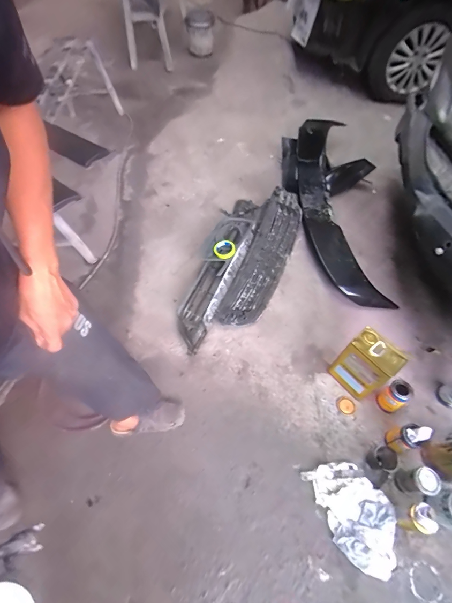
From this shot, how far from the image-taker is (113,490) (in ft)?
3.324

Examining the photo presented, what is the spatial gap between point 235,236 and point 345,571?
127.4 cm

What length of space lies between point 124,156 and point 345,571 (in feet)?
8.004

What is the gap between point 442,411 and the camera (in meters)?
1.124

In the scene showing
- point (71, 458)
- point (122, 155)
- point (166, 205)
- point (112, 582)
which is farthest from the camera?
point (122, 155)

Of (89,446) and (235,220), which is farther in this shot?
(235,220)

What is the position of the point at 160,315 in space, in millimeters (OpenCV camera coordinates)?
(-299, 63, 1392)

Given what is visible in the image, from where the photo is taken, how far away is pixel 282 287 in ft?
4.839

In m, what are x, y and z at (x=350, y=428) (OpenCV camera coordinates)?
(0.444, 0.454, 1.078)

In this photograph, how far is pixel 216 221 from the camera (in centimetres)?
160.8

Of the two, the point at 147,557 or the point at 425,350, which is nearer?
the point at 147,557

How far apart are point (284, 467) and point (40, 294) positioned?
3.029 ft

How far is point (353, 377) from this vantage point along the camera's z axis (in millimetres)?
1088

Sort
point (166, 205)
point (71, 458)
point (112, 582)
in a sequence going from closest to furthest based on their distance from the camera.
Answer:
1. point (112, 582)
2. point (71, 458)
3. point (166, 205)

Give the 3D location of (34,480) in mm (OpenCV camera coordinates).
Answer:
(-634, 593, 1001)

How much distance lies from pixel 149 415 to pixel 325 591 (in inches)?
28.81

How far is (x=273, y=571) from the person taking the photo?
0.884 metres

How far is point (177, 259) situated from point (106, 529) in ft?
3.636

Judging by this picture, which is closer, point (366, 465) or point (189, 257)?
point (366, 465)

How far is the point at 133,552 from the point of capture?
0.928m

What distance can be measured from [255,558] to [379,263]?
1.267 m

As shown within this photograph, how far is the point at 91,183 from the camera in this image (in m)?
1.921

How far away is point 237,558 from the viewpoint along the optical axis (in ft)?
2.971
